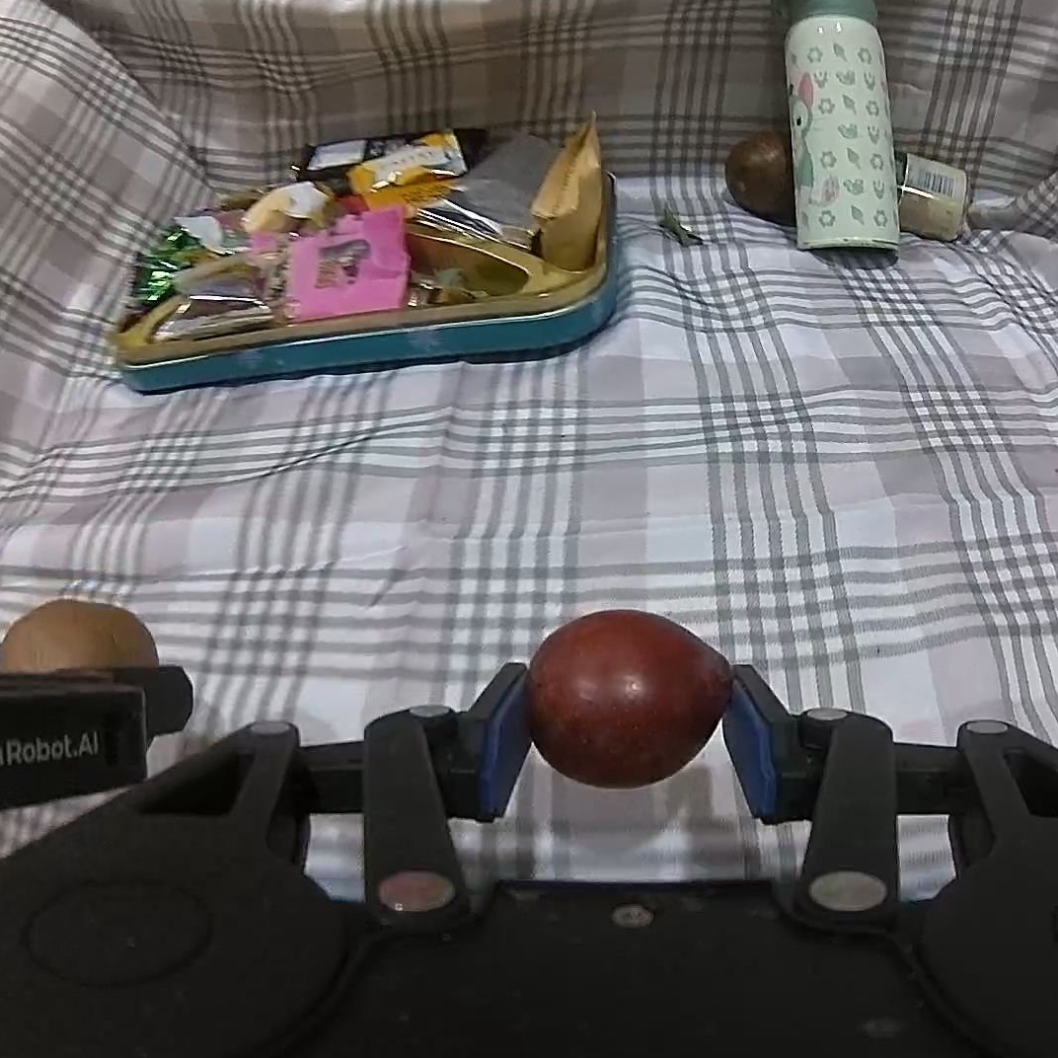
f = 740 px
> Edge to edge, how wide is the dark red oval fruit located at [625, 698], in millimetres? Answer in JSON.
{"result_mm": 36}
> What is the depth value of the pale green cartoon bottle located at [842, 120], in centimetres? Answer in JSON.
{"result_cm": 38.1}
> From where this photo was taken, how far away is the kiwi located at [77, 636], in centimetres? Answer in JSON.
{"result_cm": 15.3}
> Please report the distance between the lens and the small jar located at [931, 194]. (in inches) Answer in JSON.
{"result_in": 17.2}
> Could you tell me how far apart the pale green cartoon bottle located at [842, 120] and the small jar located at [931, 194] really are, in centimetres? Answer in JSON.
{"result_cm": 9.6}
